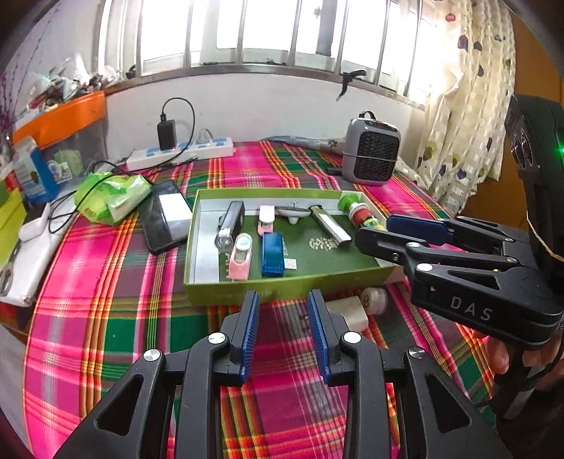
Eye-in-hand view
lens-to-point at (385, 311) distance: 0.200 m
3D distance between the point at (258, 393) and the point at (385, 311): 0.148 m
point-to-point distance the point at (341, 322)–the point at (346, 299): 0.105 m
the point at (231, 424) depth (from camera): 0.114 m
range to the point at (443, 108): 0.419 m
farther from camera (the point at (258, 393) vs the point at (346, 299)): The point at (346, 299)
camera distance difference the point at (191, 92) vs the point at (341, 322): 0.337 m
